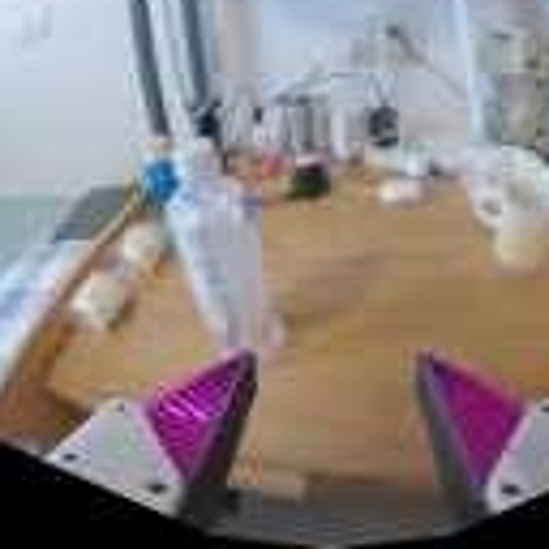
Along the camera's viewing axis, the desk near <366, 310> is 377 mm out.
Checking the point at <379, 186> against the bottle near <220, 246>, the one with less depth is the bottle near <220, 246>.
The distance between the camera and the point at <255, 516> comes out to 774 mm.
From the camera's viewpoint, the closer of the point at <371, 70> and the point at <130, 409> is the point at <130, 409>.
